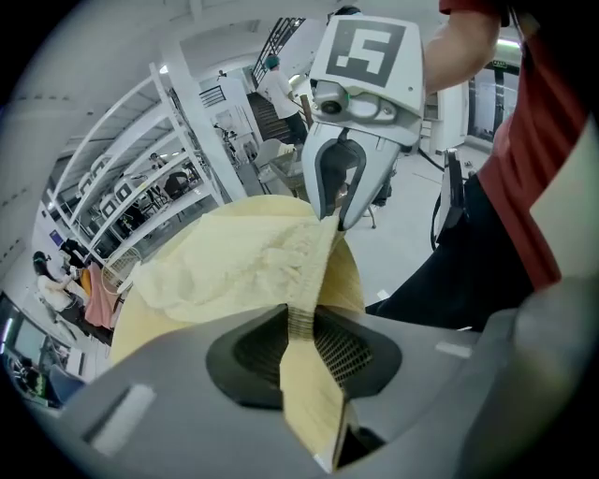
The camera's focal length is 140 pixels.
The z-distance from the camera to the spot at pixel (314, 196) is 15.6 centimeters.
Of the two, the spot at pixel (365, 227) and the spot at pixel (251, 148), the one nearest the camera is the spot at pixel (365, 227).
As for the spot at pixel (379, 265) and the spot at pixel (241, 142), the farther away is the spot at pixel (241, 142).
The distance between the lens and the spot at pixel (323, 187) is 15.1 centimeters.
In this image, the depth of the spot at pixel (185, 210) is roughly 210.7 centimeters.
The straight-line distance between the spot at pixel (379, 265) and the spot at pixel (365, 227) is 37.0 centimeters.
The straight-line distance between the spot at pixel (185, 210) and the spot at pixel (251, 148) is 245.5 centimeters.
